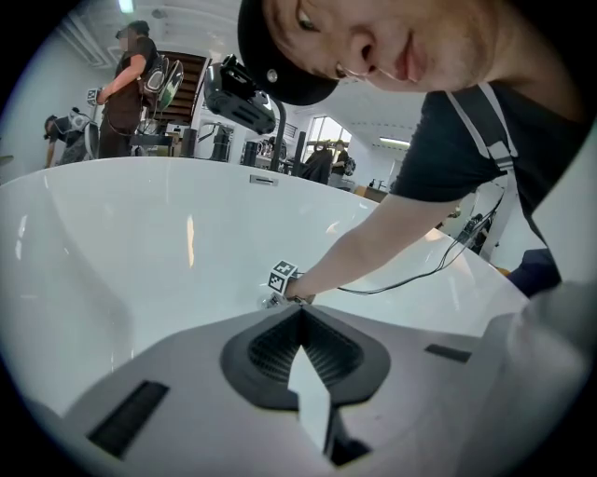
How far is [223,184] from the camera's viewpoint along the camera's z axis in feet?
1.246

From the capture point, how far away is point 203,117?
197.9cm

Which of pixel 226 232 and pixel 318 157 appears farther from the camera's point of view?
pixel 318 157

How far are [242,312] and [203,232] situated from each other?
354 mm

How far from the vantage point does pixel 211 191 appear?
363 millimetres

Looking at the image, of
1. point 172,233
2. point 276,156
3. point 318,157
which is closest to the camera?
point 172,233

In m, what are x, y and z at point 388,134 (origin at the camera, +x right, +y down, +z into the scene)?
(2.631, -2.974, 3.165)

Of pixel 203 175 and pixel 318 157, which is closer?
pixel 203 175

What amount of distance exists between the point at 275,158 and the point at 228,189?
0.715ft

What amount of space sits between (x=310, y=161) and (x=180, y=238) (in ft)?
5.525

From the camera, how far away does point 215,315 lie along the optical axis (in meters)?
0.446

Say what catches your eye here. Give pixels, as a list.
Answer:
- thin cable [400, 284]

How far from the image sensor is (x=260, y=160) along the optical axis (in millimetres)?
2839

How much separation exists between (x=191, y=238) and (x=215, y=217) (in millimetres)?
96

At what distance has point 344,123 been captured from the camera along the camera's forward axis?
352.1cm

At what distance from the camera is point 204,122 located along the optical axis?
2.031 metres

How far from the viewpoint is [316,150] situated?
1.649 meters

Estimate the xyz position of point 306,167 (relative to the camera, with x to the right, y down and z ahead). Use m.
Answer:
(0.101, -0.860, 1.647)
